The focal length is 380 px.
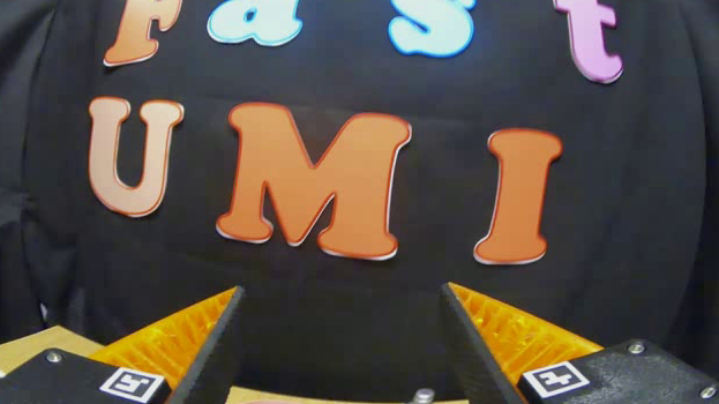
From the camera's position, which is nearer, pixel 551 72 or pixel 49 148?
pixel 551 72

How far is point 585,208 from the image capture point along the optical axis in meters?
0.678

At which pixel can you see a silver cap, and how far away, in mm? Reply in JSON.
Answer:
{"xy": [425, 397], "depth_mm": 465}

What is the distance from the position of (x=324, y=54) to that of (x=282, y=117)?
171 mm

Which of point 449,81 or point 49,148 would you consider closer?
point 449,81

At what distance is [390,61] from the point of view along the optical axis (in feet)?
2.281

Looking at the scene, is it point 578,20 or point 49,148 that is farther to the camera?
point 49,148

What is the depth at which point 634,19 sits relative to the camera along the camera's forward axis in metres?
0.664

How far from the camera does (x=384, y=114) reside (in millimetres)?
696

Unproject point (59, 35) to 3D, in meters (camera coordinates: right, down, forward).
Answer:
(-0.926, -0.530, 0.774)

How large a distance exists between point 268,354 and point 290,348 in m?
0.055

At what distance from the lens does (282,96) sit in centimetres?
71.3

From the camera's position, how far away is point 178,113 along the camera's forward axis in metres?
0.734

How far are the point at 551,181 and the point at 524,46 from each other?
1.074 feet

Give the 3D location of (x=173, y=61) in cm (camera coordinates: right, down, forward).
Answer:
(-43.3, -35.6, 74.1)

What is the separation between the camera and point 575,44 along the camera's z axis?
2.214 feet

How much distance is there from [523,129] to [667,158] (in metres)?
0.395

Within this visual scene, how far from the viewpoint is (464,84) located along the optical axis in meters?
0.688
